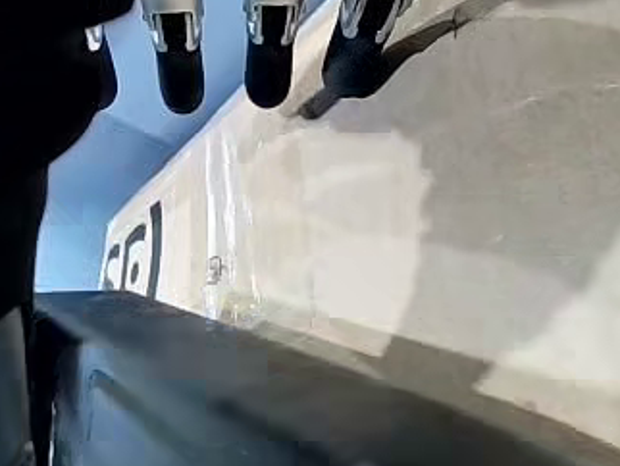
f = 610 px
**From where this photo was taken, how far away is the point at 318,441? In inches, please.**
3.3in

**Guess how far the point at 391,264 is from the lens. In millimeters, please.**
169mm

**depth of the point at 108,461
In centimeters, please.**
10.3cm

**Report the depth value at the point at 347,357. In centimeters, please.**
17.4cm

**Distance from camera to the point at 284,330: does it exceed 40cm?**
nope

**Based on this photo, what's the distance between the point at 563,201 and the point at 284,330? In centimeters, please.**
9.3cm

